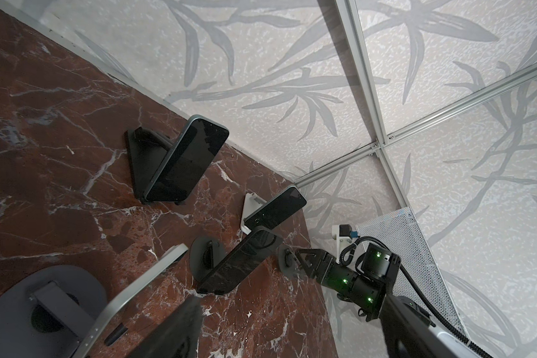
how far to the back phone at (x=201, y=139) from the fingertips
Tell me briefly.
approx 278 millimeters

Approach-axis distance from fingertips to the black stand at (x=206, y=256), please. Tell me briefly.
243 millimeters along the approach axis.

my fingertips and the dark phone at (x=261, y=243), less than 100 millimeters apart?
no

Left/right offset of the black stand at (x=206, y=256) with respect to the end effector? Tell me briefly.
Approximately 154 millimeters left.

